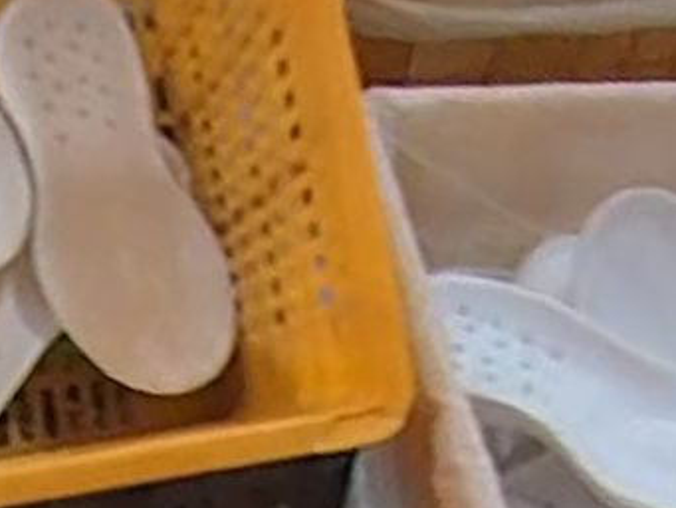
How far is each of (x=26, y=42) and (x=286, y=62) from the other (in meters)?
0.330

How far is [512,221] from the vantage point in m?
1.197

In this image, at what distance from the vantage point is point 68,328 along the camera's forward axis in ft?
3.353

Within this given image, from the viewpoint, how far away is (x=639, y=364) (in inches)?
42.04

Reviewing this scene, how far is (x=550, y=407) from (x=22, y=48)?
1.615 feet

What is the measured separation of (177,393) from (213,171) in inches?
6.84

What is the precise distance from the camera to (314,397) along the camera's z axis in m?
0.834

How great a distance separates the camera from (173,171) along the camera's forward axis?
1.064m

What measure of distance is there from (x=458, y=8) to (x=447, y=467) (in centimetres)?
70.0

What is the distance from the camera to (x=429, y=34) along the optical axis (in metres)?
1.502

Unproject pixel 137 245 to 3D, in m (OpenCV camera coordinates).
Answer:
(-0.155, -0.007, 1.041)

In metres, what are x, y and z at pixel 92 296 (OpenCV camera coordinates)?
(-0.187, 0.033, 1.020)

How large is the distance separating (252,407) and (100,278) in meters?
0.152

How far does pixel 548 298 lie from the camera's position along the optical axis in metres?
1.115

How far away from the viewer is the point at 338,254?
80.6 centimetres

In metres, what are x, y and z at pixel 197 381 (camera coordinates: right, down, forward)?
(-0.107, 0.097, 1.028)

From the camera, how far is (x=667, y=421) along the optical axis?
3.395 ft

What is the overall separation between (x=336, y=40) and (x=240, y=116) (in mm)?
213
